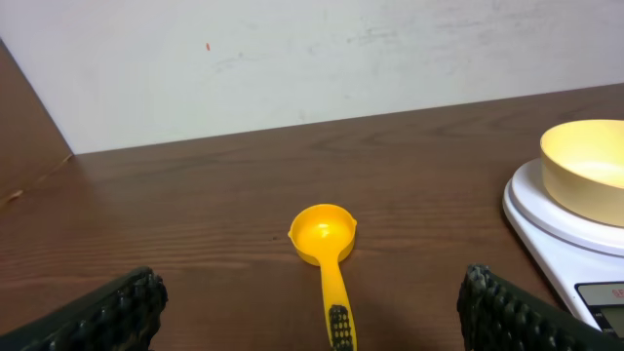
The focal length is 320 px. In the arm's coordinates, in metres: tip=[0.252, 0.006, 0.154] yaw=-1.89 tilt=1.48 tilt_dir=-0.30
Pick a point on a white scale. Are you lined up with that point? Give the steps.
White scale: pixel (575, 245)
Spot straight below the gripper: below the image
Offset right in the image: about 0.199 m
Offset up in the image: about 0.128 m
Image right, in the arm's axes = (cos(yaw), sin(yaw)) = (cos(-1.89), sin(-1.89)) = (-0.314, -0.949)
Image up, in the arm's axes = (-sin(yaw), cos(yaw)) = (0.949, -0.314)
Move = offset right * image right + offset up * image up = 0.199 * (-0.314, -0.949) + 0.128 * (0.949, -0.314) = (0.059, -0.229) m
New position = tip + move = (0.252, 0.006) + (0.059, -0.229) = (0.311, -0.223) m
Distance to move = sqrt(0.059^2 + (-0.229)^2) = 0.236 m
Lined up (within 0.02 m)? 0.236 >= 0.02, so no
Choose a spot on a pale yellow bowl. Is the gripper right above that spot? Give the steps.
Pale yellow bowl: pixel (583, 142)
Spot straight below the gripper: below the image
Offset right in the image: about 0.254 m
Offset up in the image: about 0.218 m
Image right, in the arm's axes = (cos(yaw), sin(yaw)) = (cos(-1.89), sin(-1.89)) = (-0.314, -0.949)
Image up, in the arm's axes = (-sin(yaw), cos(yaw)) = (0.949, -0.314)
Move = offset right * image right + offset up * image up = 0.254 * (-0.314, -0.949) + 0.218 * (0.949, -0.314) = (0.127, -0.309) m
New position = tip + move = (0.252, 0.006) + (0.127, -0.309) = (0.379, -0.303) m
Distance to move = sqrt(0.127^2 + (-0.309)^2) = 0.334 m
Lined up (within 0.02 m)? 0.334 >= 0.02, so no
